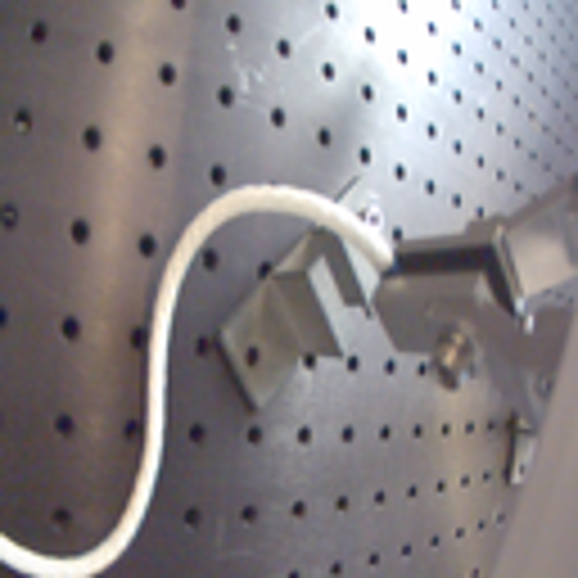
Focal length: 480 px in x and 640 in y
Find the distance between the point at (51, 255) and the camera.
14.0cm, roughly.
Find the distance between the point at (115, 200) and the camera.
15.3cm, roughly.
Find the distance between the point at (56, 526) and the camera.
14.0cm, roughly.
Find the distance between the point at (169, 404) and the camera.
16.4cm, roughly.
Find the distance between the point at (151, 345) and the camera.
15.4cm, roughly.
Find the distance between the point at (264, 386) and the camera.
18.3cm, roughly.
